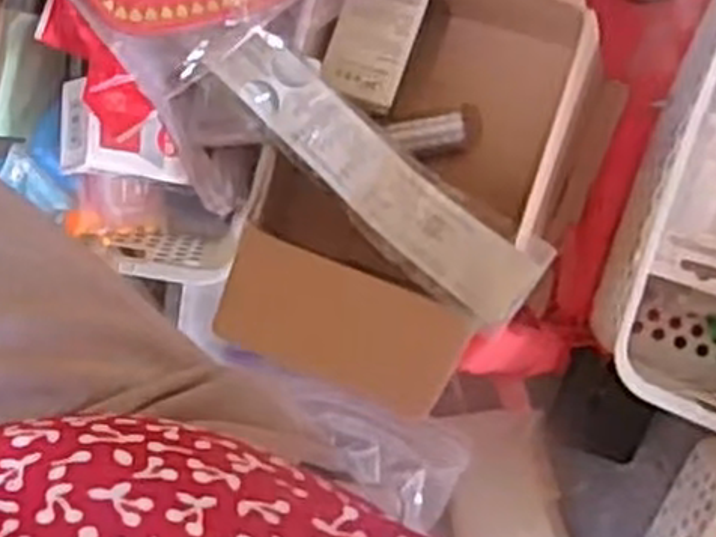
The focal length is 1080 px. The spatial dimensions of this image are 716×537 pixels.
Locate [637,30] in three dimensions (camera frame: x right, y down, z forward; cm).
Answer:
(17.7, -15.9, 76.1)

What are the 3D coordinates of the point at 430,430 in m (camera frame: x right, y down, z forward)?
(0.041, 0.102, 0.724)

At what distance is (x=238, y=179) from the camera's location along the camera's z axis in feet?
2.315

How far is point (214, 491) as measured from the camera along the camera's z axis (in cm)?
24.1

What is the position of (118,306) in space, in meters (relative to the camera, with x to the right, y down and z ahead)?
(-0.086, 0.014, 0.377)

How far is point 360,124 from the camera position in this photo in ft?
2.120

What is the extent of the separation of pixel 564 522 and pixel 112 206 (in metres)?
0.383

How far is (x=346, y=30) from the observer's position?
0.690 m

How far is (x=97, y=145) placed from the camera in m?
0.614

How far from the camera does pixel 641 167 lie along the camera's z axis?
0.775m

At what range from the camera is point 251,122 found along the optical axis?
0.637 meters

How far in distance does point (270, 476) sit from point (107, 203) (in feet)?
1.453

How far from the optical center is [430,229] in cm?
64.6

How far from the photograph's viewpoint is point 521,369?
2.427 feet

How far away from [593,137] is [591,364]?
0.153 m

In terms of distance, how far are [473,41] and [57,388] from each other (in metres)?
0.472
